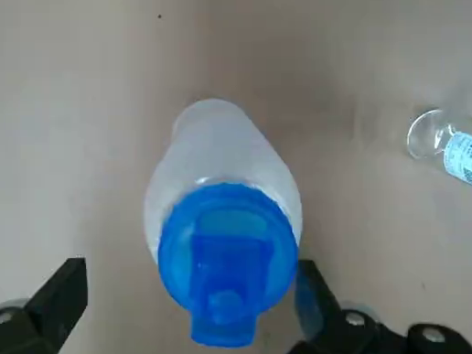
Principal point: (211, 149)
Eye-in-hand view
### the fingertips are the origin. camera axes are x right, y down, z forward. where is the blue-capped bottle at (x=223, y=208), in cm?
(1.3, -2.9, -2.5)

